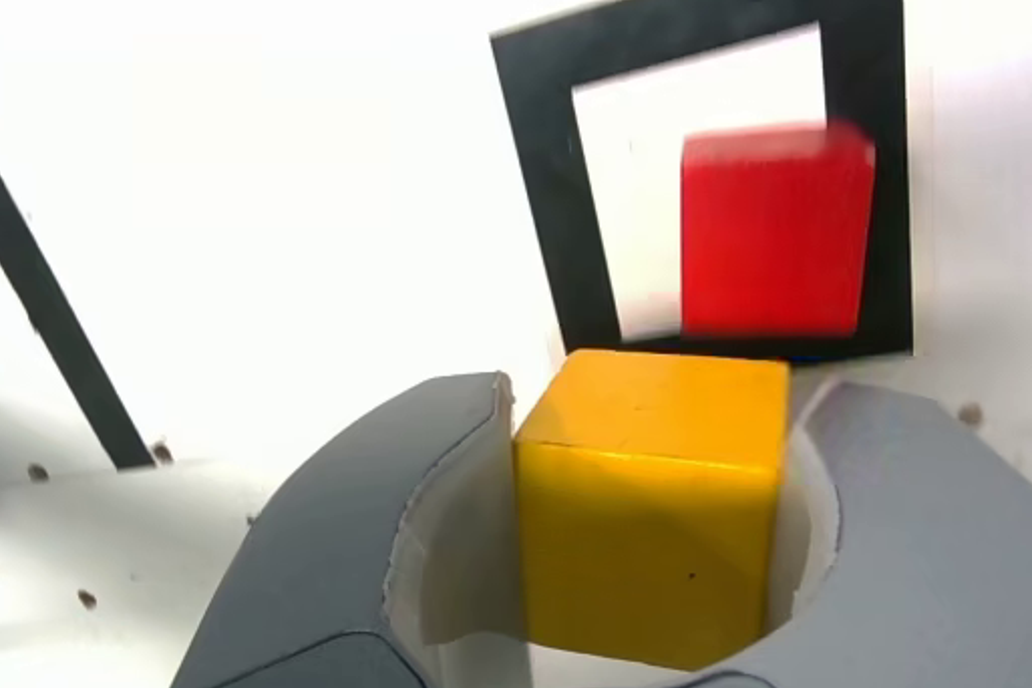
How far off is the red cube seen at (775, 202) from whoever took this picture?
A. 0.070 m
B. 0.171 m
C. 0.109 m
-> B
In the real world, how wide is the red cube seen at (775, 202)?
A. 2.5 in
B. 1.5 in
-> B
